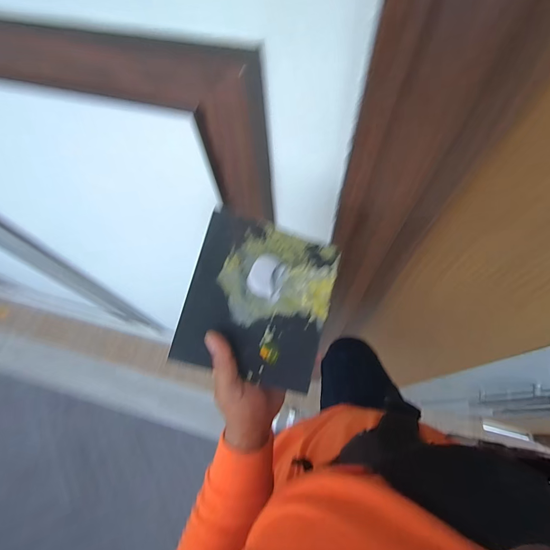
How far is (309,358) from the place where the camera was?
0.357 meters

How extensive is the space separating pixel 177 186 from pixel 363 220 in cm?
141.6

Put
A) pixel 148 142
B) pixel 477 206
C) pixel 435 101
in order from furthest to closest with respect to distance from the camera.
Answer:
pixel 148 142 → pixel 477 206 → pixel 435 101

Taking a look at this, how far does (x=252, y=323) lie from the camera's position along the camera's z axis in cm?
35.7

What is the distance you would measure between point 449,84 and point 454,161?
10.8 centimetres

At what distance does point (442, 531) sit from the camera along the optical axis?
9.06 inches

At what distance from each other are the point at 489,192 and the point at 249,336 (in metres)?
0.387

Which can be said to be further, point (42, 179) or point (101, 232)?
point (101, 232)

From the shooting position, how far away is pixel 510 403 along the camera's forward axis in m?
1.503

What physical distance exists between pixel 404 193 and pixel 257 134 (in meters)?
0.205

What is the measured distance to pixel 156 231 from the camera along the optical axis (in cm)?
180.3

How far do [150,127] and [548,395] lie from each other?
1887 mm

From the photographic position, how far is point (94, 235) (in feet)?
5.280

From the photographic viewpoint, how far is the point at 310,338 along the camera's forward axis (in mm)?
360

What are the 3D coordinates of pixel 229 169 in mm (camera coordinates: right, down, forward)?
(-72, -166, 519)

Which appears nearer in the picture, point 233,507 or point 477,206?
point 233,507

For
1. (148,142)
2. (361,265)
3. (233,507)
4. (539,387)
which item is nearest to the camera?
(233,507)

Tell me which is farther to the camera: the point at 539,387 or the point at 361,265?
the point at 539,387

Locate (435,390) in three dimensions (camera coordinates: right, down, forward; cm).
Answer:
(81.1, 58.6, 166.0)

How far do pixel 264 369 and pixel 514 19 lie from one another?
14.20 inches

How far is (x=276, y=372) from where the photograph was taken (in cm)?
35.1

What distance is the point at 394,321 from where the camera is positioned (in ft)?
3.026

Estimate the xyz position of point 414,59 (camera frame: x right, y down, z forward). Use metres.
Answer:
(0.114, -0.176, 0.268)
